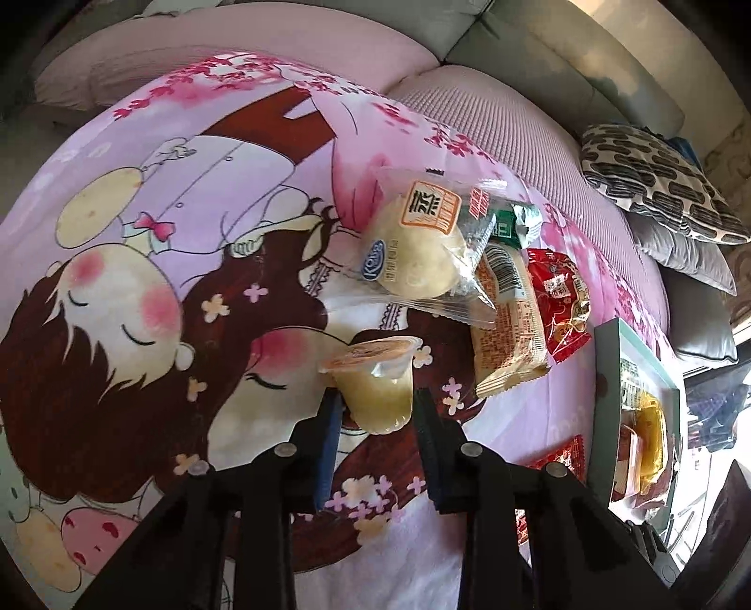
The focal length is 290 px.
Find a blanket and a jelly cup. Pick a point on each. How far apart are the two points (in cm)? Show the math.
Blanket: pixel (141, 281), depth ≈ 10.7 cm
Jelly cup: pixel (375, 384), depth ≈ 11.3 cm
Gap in the image plane ≈ 12.4 cm
Depth gap = 11.3 - 10.7 = 0.6 cm
Total distance = sqrt(gap in the image plane^2 + depth gap^2) = sqrt(12.4^2 + 0.6^2) = 12.4 cm
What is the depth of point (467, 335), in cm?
16.7
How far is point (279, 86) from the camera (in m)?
0.187
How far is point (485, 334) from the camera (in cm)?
15.3
